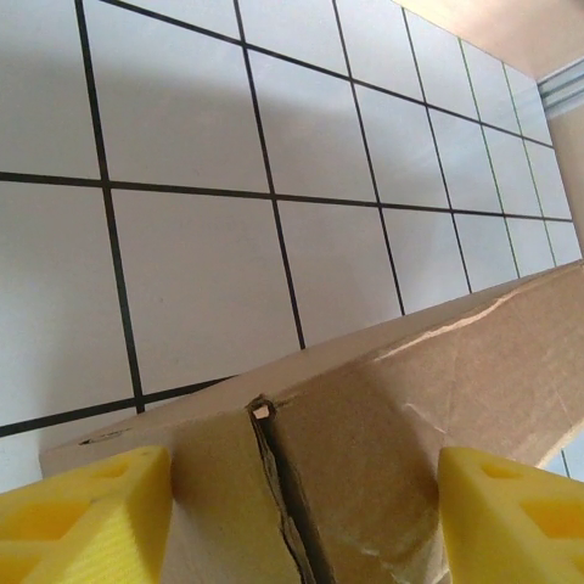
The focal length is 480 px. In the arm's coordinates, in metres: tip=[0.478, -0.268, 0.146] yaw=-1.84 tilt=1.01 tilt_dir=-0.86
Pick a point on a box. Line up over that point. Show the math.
Box: at (431, 402)
Going straight down, the gripper lands at: (301, 469)
Offset right in the picture ≈ 0.019 m
Offset up in the picture ≈ 0.013 m
Picture right, in the arm's axes = (cos(yaw), sin(yaw)) = (cos(-1.84), sin(-1.84)) = (-0.266, -0.964)
Picture up, in the arm's axes = (-sin(yaw), cos(yaw)) = (0.964, -0.266)
Move = offset right × picture right + offset up × picture up = 0.019 × (-0.266, -0.964) + 0.013 × (0.964, -0.266) = (0.007, -0.022) m
Target = tip + move = (0.478, -0.268) + (0.007, -0.022) = (0.485, -0.290) m
Distance to move = √(0.007² + (-0.022)²) = 0.023 m
Lined up before the move (within 0.02 m)? 0.023 ≥ 0.02, so no
